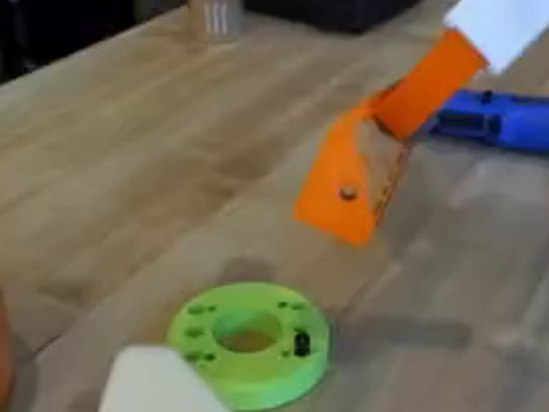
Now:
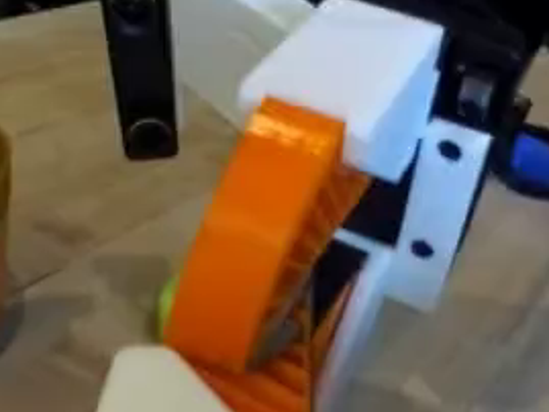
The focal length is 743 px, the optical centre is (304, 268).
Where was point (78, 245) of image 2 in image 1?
[84, 301]
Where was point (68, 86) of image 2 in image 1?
[56, 145]
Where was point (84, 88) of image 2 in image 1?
[71, 144]
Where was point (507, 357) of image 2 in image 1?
[521, 335]
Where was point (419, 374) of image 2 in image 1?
[433, 367]
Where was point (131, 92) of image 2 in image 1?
moved
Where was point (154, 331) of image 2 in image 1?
hidden
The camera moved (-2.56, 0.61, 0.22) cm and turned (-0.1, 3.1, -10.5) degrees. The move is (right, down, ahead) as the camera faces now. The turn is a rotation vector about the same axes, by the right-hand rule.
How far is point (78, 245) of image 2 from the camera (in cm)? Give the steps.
Same point in image 1: (84, 301)
Lens distortion: small
Without the rotation = (84, 301) rotated by (0.1, -3.1, 10.5) degrees = (37, 255)
Parallax in x = 37 - 78 = -41 px
Pixels from centre = 37 - 304 = -267 px
Depth = (focal length * move right - pixels from centre * move ahead) / parallax = (743 * (-2.56) - (-267) * 0.22) / (-41) = (-1902.08 - (-58.74)) / (-41) = -1843.34 / (-41) = 45.0 cm
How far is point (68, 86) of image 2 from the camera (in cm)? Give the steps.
Same point in image 1: (56, 145)
Lens distortion: small
Without the rotation = (56, 145) rotated by (0.1, -3.1, 10.5) degrees = (38, 94)
Parallax in x = 38 - 68 = -30 px
Pixels from centre = 38 - 304 = -266 px
Depth = (focal length * move right - pixels from centre * move ahead) / parallax = (743 * (-2.56) - (-266) * 0.22) / (-30) = (-1902.08 - (-58.52)) / (-30) = -1843.56 / (-30) = 61.5 cm
